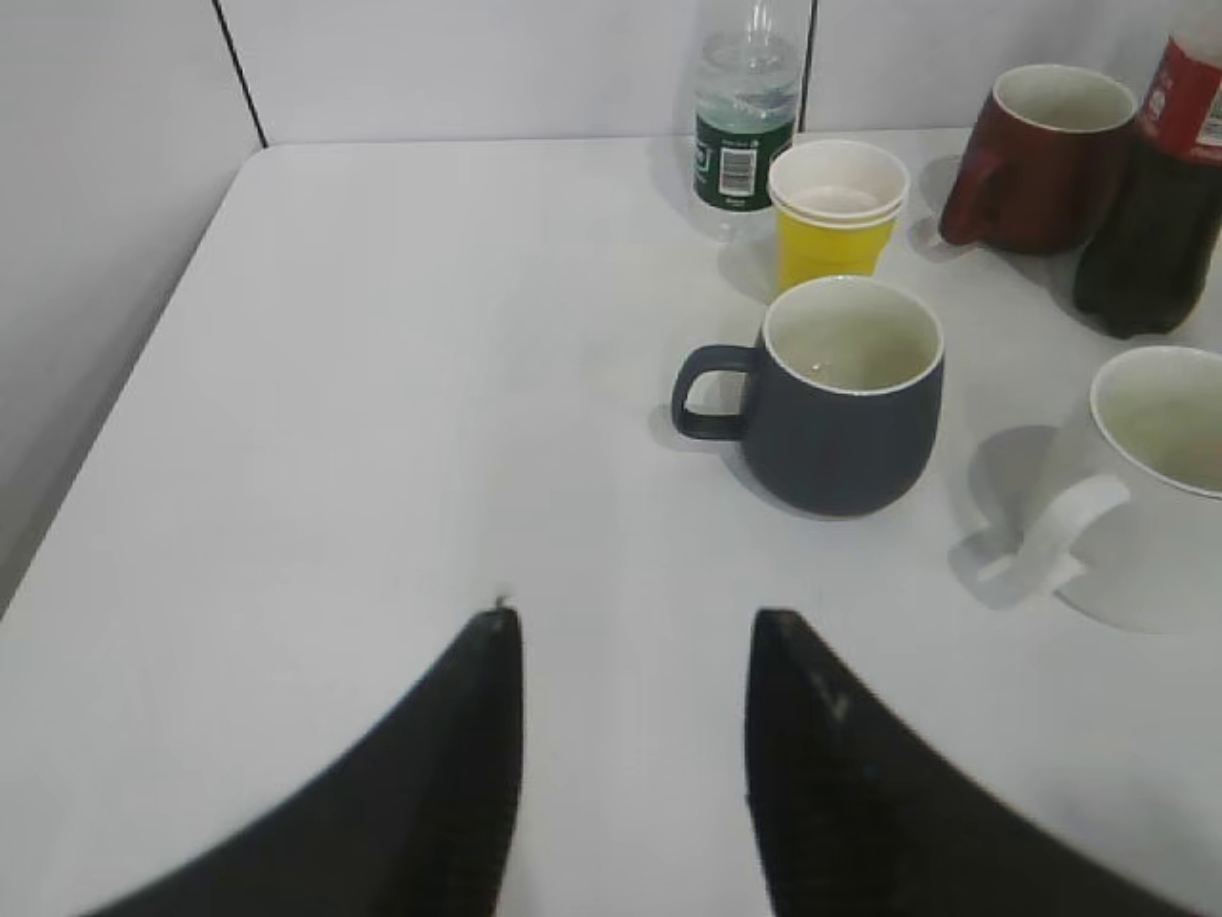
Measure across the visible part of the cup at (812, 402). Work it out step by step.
Real size ≈ 10.5 cm
Endpoints: (762, 479), (889, 287)
Size in the image = √((889 - 762)² + (479 - 287)²) = 230 px
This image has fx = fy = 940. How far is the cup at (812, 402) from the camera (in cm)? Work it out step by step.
Depth = focal length × real size / size in the image = 940 × 10.5 / 230 = 42.9 cm
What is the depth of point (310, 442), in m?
0.481
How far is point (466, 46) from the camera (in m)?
0.638
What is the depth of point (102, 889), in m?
0.335
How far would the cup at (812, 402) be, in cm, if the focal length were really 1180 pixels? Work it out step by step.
Depth = focal length × real size / size in the image = 1180 × 10.5 / 230 = 53.9 cm
